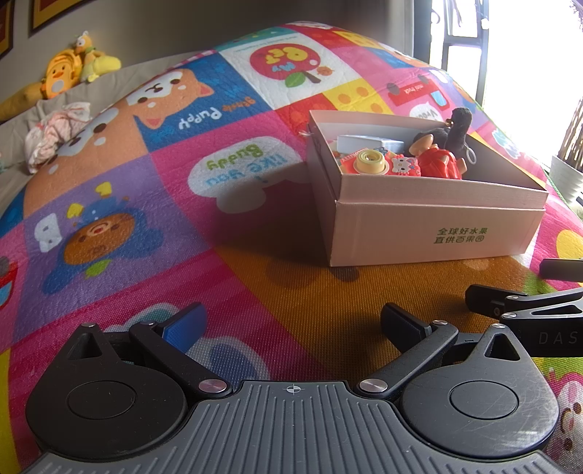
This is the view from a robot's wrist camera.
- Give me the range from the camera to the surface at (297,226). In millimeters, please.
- 224 mm
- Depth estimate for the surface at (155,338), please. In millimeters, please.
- 81 mm
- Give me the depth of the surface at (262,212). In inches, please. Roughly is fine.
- 10 in
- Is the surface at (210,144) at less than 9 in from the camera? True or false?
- false
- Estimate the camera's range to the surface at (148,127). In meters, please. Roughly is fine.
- 0.31 m
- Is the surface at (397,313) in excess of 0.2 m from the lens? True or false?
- false
